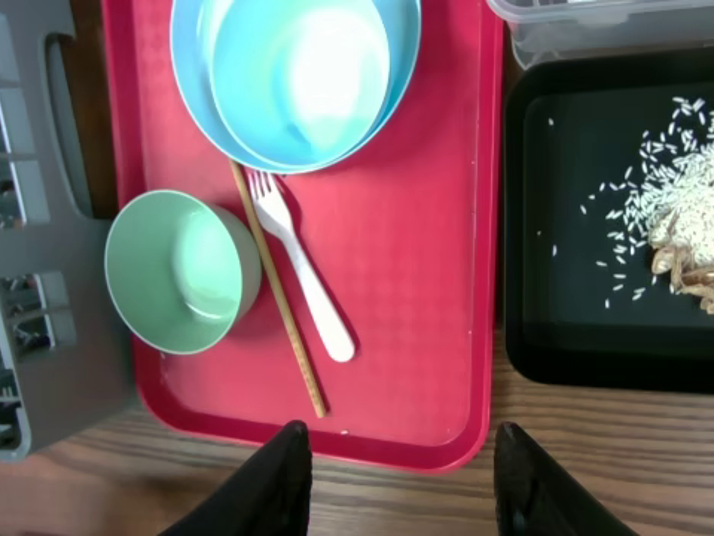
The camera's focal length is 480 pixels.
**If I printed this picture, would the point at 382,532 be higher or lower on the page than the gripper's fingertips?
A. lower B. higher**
A.

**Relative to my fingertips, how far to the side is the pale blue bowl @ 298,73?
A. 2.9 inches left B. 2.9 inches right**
A.

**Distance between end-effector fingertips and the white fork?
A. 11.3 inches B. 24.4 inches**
A.

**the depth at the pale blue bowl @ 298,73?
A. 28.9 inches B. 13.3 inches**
B.

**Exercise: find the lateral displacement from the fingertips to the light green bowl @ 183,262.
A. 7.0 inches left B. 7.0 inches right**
A.

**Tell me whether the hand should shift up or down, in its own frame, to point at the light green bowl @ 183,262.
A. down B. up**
A.

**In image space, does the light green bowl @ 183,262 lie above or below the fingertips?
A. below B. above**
B.

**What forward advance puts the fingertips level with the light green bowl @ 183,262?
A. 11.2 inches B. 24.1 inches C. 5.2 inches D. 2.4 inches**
A.

